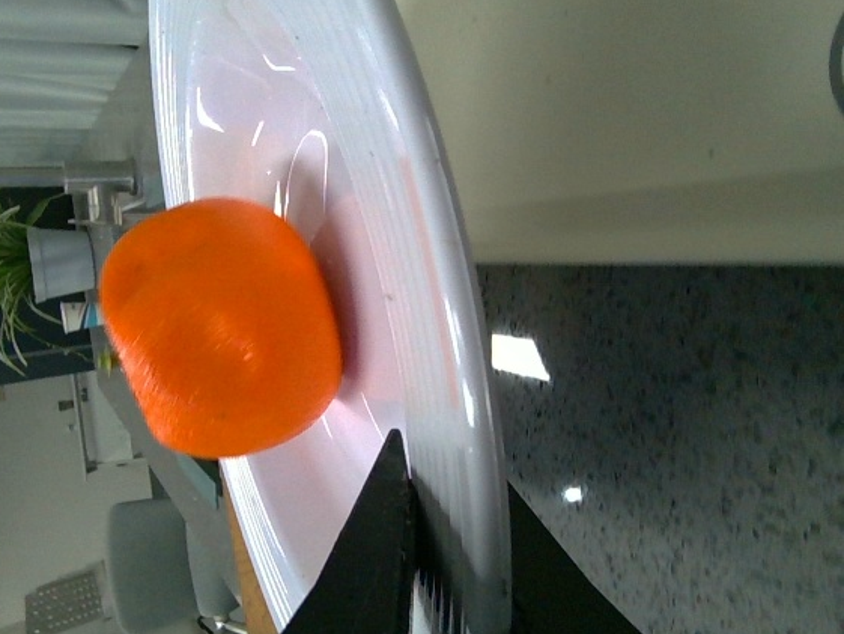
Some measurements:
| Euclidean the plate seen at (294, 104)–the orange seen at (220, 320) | 2.3 in. |
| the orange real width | 2.1 in. |
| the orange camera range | 5.6 in. |
